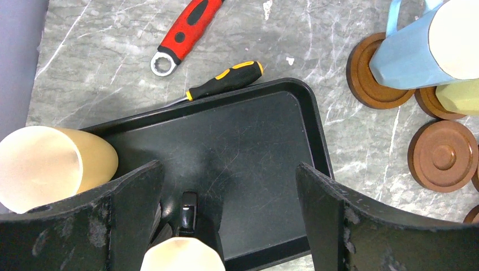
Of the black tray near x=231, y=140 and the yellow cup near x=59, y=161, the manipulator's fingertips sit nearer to the black tray.
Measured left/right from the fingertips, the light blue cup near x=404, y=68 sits twenty centimetres to the right.
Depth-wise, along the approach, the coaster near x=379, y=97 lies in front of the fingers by nineteen centimetres.
